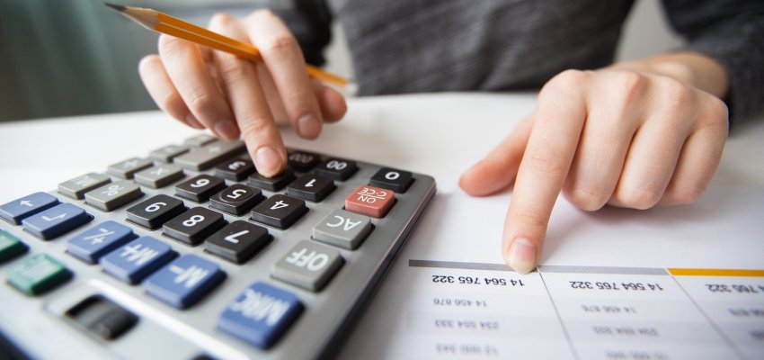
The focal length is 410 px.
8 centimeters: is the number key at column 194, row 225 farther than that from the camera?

Yes

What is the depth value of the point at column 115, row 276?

9.3 centimeters

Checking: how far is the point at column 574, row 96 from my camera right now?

12.8 centimeters

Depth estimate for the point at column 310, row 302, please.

8.6 centimeters

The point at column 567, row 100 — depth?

12.7 centimeters

